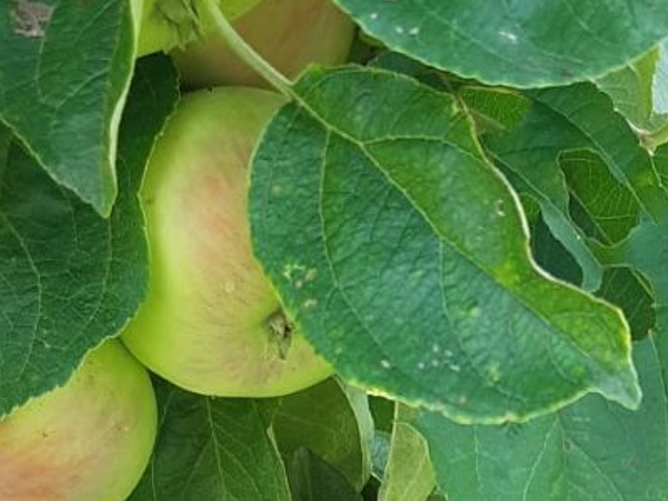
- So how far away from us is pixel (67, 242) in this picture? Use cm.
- Maybe 45.7 cm.
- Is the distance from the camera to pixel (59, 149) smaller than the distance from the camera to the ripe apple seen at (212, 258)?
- yes
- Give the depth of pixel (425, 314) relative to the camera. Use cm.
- 41.6 cm from the camera.
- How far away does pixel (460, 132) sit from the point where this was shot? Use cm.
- 42.3 cm, roughly.
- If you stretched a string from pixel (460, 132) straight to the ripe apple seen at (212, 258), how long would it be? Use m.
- Close to 0.069 m.
